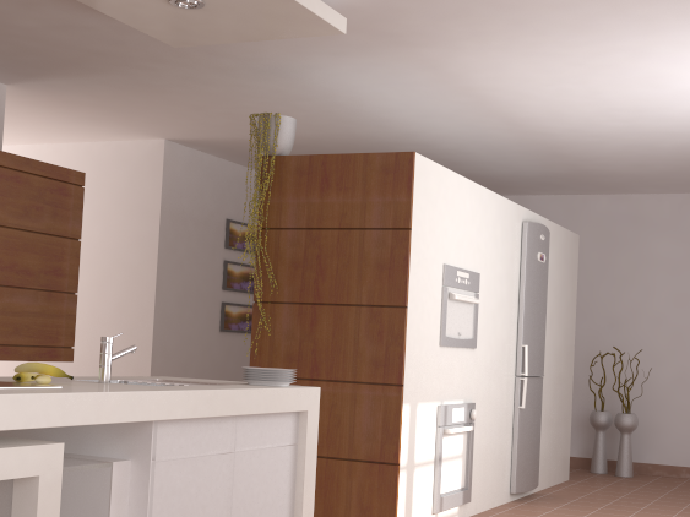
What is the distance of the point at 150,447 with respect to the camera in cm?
370

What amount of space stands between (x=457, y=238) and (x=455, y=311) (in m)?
0.42

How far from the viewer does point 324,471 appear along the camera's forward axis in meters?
5.63

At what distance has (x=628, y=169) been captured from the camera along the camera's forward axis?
857cm

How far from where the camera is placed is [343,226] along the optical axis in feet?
18.8

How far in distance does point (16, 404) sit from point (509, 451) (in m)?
4.72

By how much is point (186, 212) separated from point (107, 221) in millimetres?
618

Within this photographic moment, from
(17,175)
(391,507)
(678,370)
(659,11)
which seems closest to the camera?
(659,11)

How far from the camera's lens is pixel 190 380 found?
15.6 feet

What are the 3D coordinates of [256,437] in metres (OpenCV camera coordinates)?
(-0.35, 0.72, 4.31)

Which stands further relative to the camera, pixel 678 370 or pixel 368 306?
pixel 678 370

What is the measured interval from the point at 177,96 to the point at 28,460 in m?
4.08

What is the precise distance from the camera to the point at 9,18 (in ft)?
17.7

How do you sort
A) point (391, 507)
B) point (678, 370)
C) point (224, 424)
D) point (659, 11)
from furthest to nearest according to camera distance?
point (678, 370)
point (391, 507)
point (659, 11)
point (224, 424)

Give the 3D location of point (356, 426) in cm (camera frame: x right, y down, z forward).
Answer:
(6, 87, 558)

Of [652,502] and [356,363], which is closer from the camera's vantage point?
[356,363]

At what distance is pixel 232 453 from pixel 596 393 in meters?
6.24

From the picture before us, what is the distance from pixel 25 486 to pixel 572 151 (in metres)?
5.62

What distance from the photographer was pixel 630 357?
964cm

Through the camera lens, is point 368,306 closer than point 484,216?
Yes

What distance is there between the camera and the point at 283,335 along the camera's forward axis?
5812 mm

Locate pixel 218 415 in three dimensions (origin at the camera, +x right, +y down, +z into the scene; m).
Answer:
(-0.46, 0.58, 3.98)

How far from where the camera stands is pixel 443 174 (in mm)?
5981
